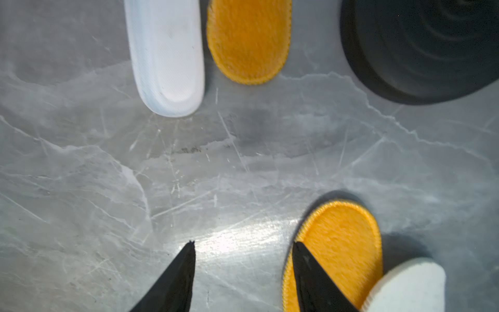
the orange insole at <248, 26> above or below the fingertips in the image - above
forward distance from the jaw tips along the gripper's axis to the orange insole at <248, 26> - 0.09 m
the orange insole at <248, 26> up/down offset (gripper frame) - 0.11 m up
